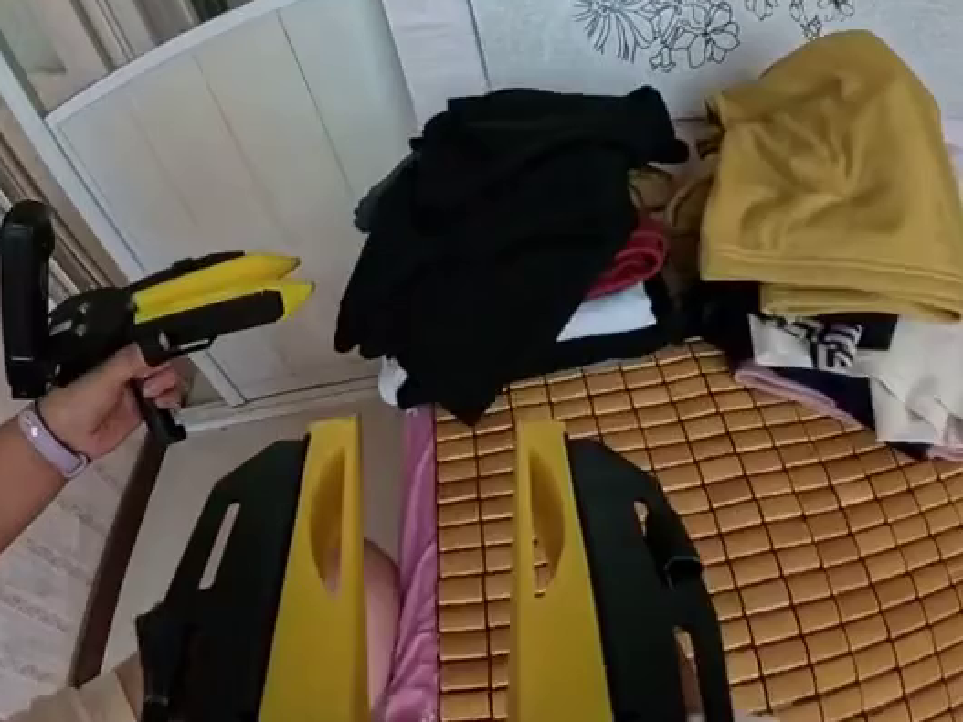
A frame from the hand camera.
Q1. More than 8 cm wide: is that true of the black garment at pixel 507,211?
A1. yes

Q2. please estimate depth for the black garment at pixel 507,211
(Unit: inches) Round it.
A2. 15 in

